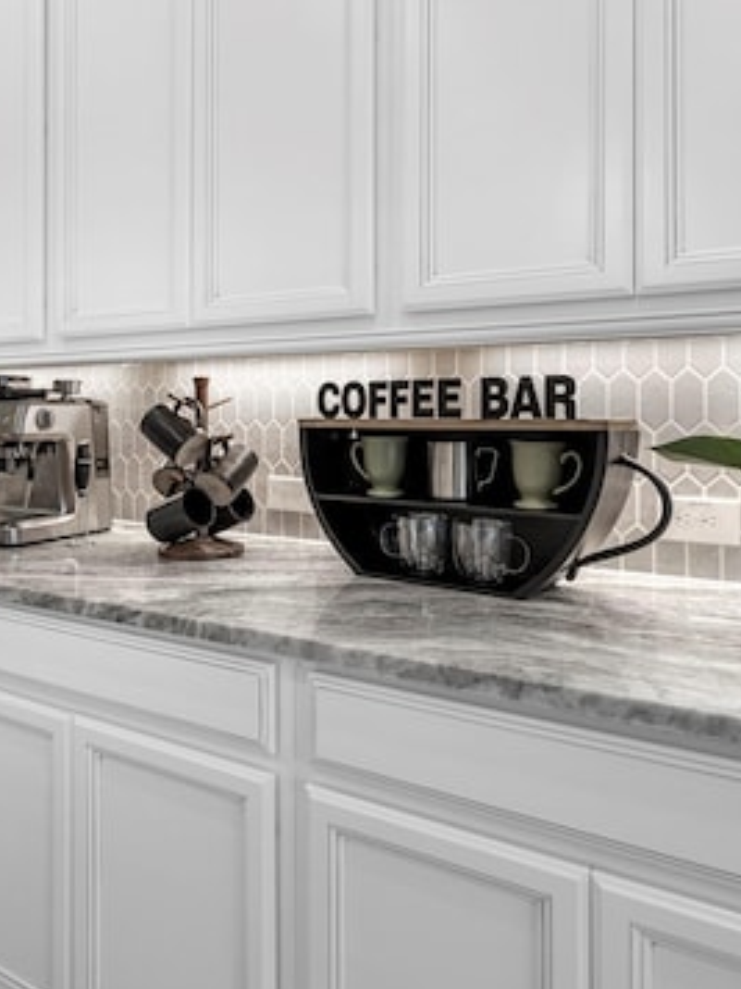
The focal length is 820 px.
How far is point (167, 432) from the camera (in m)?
1.81
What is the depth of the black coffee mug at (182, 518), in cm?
178.5
